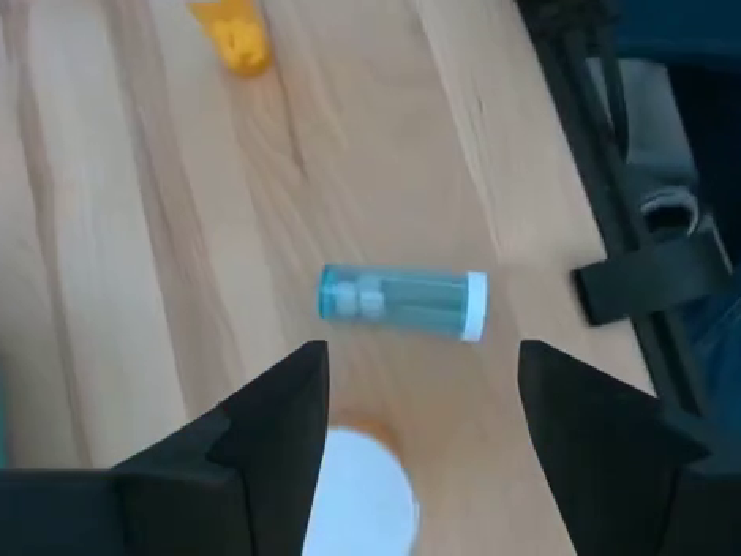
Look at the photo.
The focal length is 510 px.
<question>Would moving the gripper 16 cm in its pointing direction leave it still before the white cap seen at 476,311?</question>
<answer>No.</answer>
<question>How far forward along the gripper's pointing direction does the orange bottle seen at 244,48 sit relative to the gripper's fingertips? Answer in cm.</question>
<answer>Roughly 13.5 cm.</answer>
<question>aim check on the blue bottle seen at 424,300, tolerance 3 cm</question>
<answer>Yes.</answer>
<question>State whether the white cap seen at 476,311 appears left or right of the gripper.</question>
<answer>Right.</answer>
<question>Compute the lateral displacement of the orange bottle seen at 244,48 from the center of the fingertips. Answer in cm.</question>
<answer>For the orange bottle seen at 244,48: 6.7 cm left.</answer>
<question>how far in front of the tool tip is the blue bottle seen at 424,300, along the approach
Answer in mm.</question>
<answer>77 mm along the approach axis.</answer>
